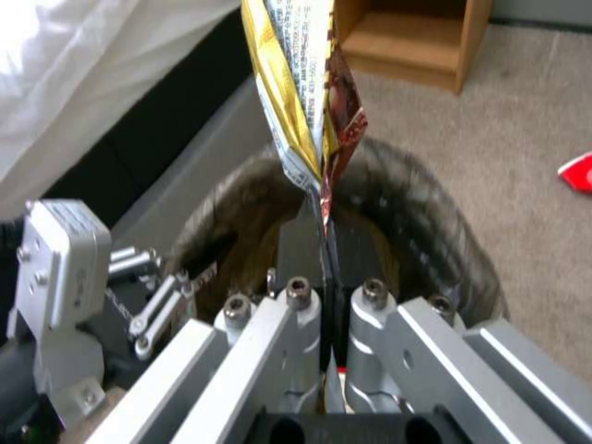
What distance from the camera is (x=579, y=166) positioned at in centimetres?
59.7

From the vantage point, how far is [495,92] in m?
0.790

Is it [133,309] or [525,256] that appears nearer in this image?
[133,309]

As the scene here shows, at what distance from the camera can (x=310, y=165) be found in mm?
113

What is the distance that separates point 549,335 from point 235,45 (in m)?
0.759

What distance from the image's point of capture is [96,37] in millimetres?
457

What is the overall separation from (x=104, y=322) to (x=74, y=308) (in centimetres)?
2.8

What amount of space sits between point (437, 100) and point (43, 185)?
0.910m

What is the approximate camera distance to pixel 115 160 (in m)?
0.586

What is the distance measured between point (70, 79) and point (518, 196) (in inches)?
33.03

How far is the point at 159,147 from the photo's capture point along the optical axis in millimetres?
650

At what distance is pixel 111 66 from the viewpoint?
49.7 centimetres

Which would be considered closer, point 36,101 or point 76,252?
point 76,252

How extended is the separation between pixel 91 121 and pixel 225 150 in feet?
1.026

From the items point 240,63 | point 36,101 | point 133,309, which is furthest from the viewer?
point 240,63

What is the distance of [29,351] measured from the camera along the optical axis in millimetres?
166

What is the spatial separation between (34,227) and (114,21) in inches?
16.46

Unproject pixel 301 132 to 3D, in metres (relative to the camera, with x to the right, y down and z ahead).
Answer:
(0.002, -0.024, 0.110)

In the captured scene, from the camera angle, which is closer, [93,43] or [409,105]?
[93,43]

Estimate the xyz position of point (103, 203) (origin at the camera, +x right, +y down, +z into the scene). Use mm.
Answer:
(-382, -24, 595)

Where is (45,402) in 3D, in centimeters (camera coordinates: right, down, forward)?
(-13.7, 7.6, 16.3)

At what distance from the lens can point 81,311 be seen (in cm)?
16.9

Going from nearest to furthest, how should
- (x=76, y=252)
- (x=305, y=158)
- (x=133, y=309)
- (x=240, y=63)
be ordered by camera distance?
(x=305, y=158) < (x=76, y=252) < (x=133, y=309) < (x=240, y=63)
